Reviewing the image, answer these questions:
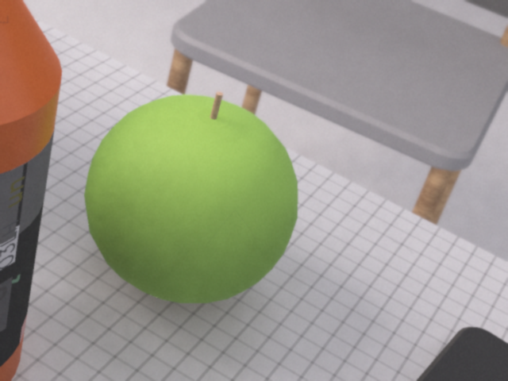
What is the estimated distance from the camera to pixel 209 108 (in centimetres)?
34.9

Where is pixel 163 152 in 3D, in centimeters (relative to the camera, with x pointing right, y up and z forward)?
(-3.1, 1.3, 33.1)

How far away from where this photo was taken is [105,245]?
0.345 metres

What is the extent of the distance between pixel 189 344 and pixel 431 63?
111.6 cm

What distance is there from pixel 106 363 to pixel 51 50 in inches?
4.76

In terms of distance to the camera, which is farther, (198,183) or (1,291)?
(198,183)

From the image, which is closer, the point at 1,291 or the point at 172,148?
the point at 1,291

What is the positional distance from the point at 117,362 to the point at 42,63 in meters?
0.125

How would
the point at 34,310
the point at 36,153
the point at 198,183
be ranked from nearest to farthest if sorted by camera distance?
the point at 36,153, the point at 198,183, the point at 34,310

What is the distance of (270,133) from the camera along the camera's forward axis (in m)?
0.356

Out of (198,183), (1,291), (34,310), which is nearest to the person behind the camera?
(1,291)

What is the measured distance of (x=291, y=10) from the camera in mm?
1436

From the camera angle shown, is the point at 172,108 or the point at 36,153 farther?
the point at 172,108

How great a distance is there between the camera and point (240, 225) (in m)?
0.331

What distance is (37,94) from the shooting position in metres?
0.254

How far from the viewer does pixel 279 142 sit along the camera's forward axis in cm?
35.8

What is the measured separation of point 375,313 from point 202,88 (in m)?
1.741

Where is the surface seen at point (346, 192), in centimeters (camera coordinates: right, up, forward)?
(4.4, -0.1, 46.0)

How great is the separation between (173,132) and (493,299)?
17.1 centimetres

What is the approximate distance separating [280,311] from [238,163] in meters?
0.077

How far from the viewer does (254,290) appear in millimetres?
388

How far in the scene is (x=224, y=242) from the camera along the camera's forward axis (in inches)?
13.03

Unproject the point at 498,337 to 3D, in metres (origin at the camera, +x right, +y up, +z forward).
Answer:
(0.098, -0.059, 0.389)
